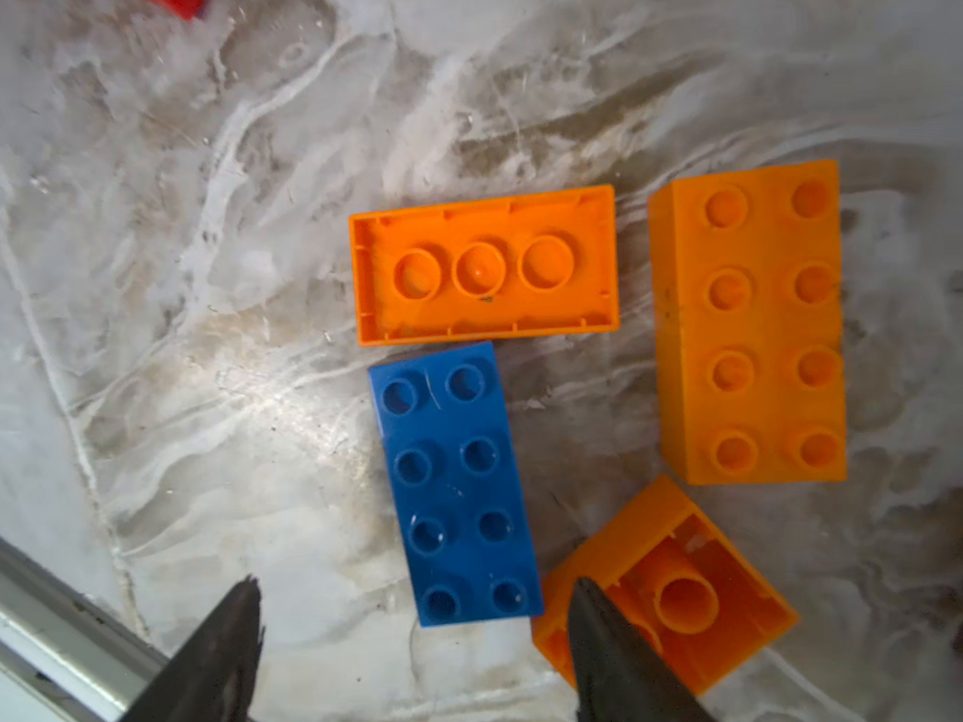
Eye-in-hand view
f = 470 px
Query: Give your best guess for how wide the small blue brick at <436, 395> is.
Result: About 1.2 inches, judging by the image.
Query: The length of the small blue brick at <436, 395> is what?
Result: Best guess, 2.5 inches.
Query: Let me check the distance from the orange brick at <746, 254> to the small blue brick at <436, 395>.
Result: Somewhere around 2.9 inches.
